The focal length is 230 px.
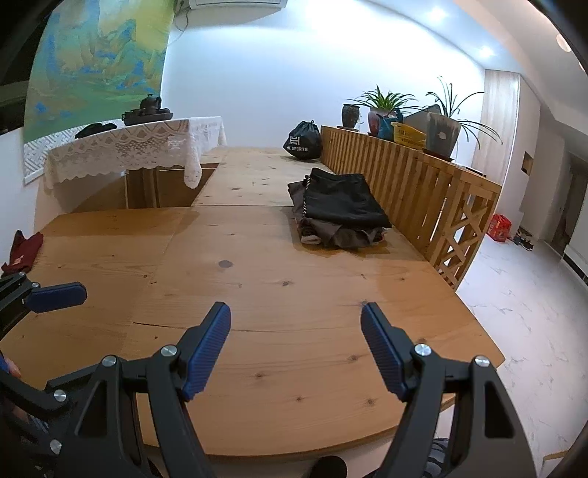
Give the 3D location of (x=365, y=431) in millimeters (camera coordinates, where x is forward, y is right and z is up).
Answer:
(214, 92, -236)

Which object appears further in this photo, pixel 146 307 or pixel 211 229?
pixel 211 229

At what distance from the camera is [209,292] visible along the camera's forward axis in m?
0.397

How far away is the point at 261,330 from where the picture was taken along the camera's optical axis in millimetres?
346

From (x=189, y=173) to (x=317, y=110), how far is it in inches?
57.93

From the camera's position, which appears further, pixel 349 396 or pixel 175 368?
pixel 349 396

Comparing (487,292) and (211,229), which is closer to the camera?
(211,229)

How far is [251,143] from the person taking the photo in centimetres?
171.1

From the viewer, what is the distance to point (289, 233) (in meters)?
0.615

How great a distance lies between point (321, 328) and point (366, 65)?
83.85 inches

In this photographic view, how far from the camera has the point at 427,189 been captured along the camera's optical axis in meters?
0.576

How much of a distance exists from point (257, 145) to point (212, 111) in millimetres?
483

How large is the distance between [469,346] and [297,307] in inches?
14.57

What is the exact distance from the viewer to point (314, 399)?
0.255 meters

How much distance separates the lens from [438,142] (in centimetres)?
58.1

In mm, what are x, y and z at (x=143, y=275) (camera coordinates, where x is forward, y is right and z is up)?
(401, -321, -54)

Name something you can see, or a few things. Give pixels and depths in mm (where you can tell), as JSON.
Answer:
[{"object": "dark red cloth", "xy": [23, 248]}, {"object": "slatted wooden fence", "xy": [401, 184], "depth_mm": 698}]

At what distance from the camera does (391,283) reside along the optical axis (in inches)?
19.02
